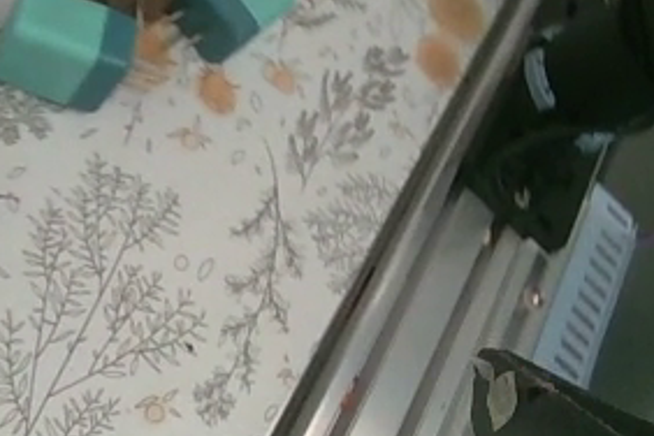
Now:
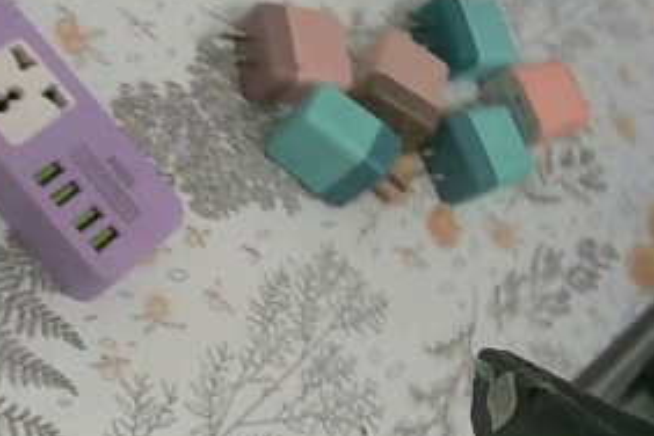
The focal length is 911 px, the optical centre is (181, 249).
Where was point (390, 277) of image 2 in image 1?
[173, 167]
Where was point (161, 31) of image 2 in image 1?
out of view
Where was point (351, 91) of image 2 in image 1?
out of view
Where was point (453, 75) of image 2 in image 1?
out of view
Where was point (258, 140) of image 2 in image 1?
out of view
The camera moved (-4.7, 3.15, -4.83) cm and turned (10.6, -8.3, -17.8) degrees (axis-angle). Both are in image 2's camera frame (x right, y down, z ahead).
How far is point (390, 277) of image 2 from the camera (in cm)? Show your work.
Same point in image 1: (173, 167)
Lens distortion: small
Corrected for the turn = (173, 167) rotated by (-10.6, 8.3, 17.8) degrees = (304, 356)
Parallax in x = 304 - 390 = -86 px
Pixels from centre = 304 - 181 = 123 px
Depth = (focal length · move right - pixels from centre · move ahead) / parallax = (911 · (-4.7) - 123 · (-4.83)) / (-86) = (-4281.7 - (-594.09)) / (-86) = -3687.61 / (-86) = 42.9 cm
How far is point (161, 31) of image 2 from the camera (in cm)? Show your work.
Same point in image 1: out of view, so can't triangulate
Depth ≈ 41.6 cm
